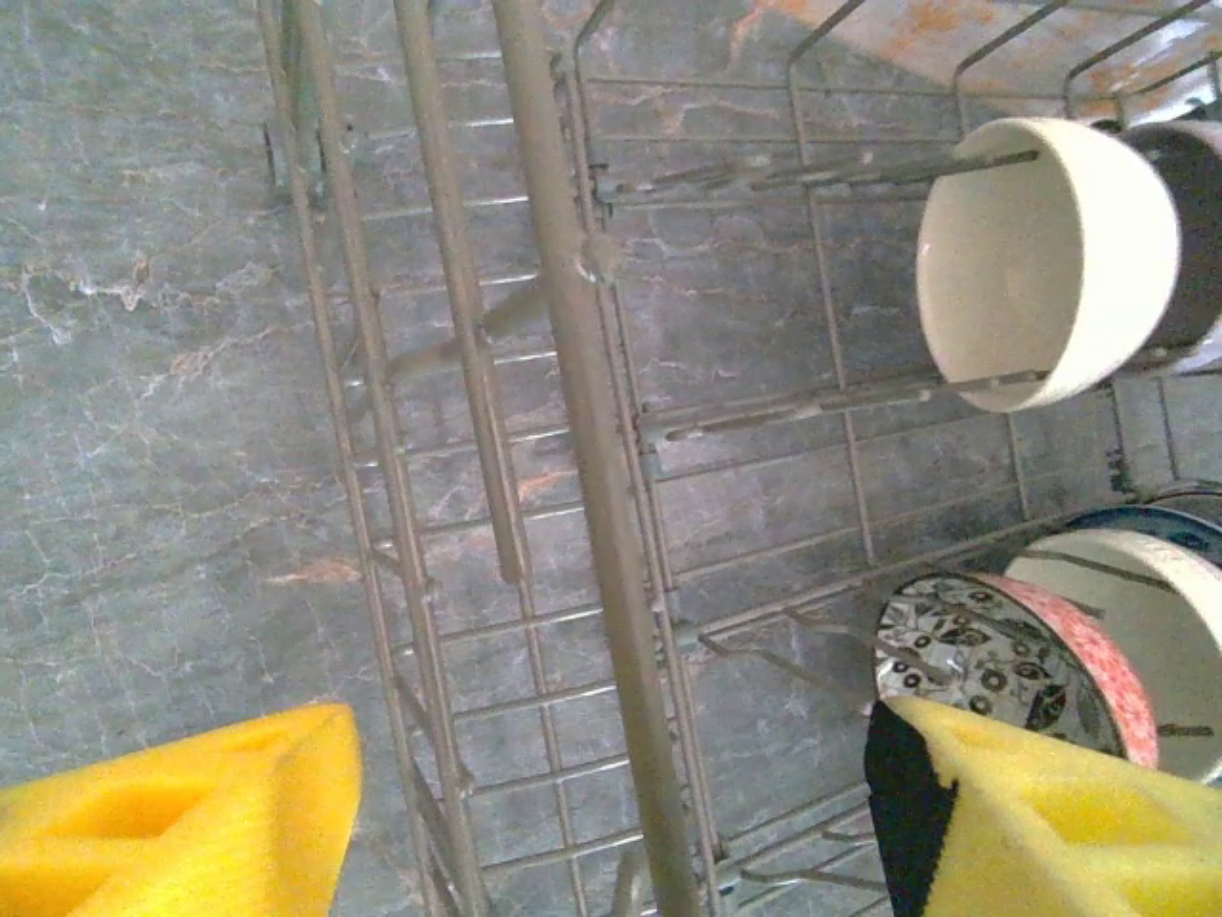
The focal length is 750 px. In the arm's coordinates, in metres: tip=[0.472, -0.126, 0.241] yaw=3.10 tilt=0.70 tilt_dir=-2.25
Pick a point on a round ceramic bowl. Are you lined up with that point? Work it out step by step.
Round ceramic bowl: at (1045, 256)
Going straight down, the gripper lands at: (365, 600)
Gap right in the picture ≈ 0.260 m
Gap up in the picture ≈ 0.137 m
Picture right, in the arm's axes = (cos(yaw), sin(yaw)) = (cos(3.10), sin(3.10)) = (-0.999, 0.042)
Picture up, in the arm's axes = (-sin(yaw), cos(yaw)) = (-0.042, -0.999)
Move = gap right × picture right + gap up × picture up = 0.260 × (-0.999, 0.042) + 0.137 × (-0.042, -0.999) = (-0.265, -0.126) m
Target = tip + move = (0.472, -0.126) + (-0.265, -0.126) = (0.207, -0.252) m
Length of the move = √((-0.265)² + (-0.126)²) = 0.293 m
Lined up (within 0.02 m)? 0.293 ≥ 0.02, so no
